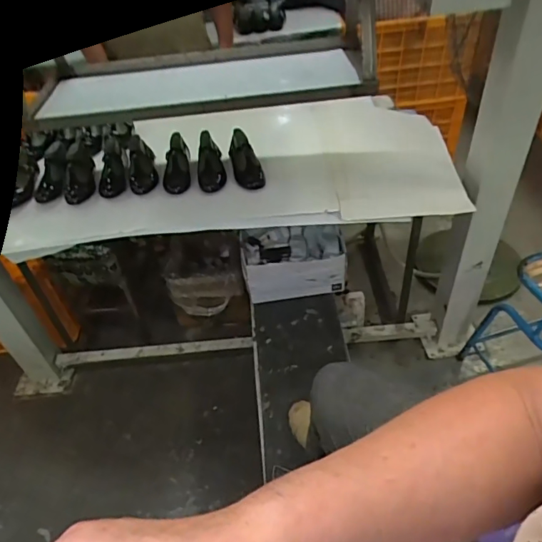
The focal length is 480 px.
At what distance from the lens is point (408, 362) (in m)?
1.61

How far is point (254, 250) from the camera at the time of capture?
1.45 meters

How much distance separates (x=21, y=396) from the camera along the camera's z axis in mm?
1676

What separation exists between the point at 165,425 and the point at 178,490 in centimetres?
20.8

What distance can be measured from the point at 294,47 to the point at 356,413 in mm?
1075

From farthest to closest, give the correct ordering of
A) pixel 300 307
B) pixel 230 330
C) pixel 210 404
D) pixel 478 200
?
1. pixel 230 330
2. pixel 210 404
3. pixel 300 307
4. pixel 478 200

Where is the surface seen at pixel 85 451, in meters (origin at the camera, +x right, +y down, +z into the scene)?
(-0.576, 0.558, 1.481)

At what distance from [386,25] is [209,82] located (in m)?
0.91

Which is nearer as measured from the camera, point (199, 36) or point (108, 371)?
point (108, 371)

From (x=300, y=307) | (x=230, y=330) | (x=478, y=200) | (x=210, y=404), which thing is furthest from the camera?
(x=230, y=330)

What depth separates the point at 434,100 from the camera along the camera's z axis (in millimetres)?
1945

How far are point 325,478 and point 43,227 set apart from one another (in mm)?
1159

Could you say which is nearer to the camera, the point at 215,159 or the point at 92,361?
the point at 215,159

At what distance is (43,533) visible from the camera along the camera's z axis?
1.32 meters

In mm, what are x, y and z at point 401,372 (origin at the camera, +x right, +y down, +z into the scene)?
(437, 340, 1597)

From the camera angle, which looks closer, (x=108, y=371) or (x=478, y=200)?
(x=478, y=200)

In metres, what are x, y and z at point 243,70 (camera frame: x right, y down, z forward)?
(-0.066, -0.485, 1.153)

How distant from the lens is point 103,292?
5.246 ft

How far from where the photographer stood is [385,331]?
1603 millimetres

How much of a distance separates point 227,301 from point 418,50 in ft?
3.87

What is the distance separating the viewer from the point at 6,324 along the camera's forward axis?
5.016ft

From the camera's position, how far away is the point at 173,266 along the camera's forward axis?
184.8 cm

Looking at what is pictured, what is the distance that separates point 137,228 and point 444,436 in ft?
3.19
